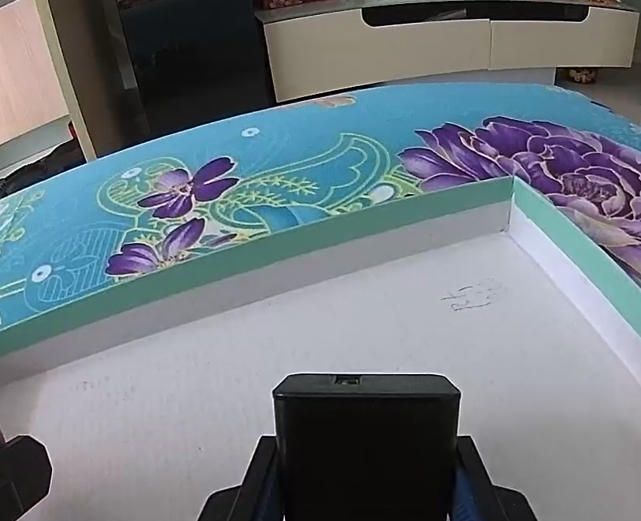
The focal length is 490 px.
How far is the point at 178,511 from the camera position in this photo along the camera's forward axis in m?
0.145

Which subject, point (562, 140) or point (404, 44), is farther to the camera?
point (404, 44)

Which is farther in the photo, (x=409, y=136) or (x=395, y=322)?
(x=409, y=136)

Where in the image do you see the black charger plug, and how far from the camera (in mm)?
[368, 474], 99 mm

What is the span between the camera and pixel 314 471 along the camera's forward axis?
0.328 feet

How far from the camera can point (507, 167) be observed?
0.277m

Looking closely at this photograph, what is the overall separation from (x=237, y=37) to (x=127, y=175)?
935 mm

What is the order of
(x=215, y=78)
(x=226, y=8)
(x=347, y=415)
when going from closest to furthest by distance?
1. (x=347, y=415)
2. (x=226, y=8)
3. (x=215, y=78)

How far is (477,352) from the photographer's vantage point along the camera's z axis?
0.179m

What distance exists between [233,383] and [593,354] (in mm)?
145

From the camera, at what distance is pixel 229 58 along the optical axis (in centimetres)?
114.9

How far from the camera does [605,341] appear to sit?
0.171 m

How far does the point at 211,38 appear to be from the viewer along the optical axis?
1.105 metres

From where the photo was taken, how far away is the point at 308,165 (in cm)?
30.6

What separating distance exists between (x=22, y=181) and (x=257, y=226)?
0.960m

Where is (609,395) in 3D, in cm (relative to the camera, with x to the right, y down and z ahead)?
(10.7, 4.8, 15.2)

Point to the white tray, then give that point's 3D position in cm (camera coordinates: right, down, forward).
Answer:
(569, 257), at (10.7, -0.4, 19.0)

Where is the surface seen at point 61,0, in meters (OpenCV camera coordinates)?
(-0.540, -0.555, 0.796)

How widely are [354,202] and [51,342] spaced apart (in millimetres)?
175
